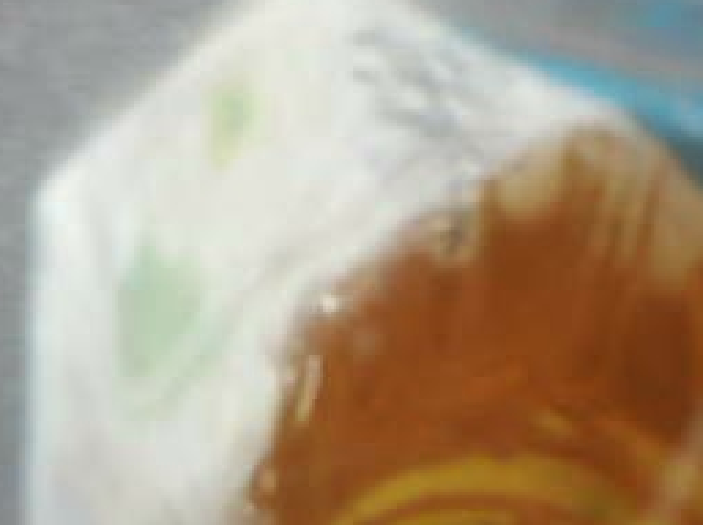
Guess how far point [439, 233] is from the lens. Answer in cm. About 23.9 cm
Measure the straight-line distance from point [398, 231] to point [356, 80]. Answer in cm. About 4.0 cm
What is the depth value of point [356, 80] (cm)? About 26.6 cm
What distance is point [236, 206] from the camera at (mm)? About 268 mm
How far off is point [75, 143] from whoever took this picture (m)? About 0.348 m
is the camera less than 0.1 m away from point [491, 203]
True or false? False
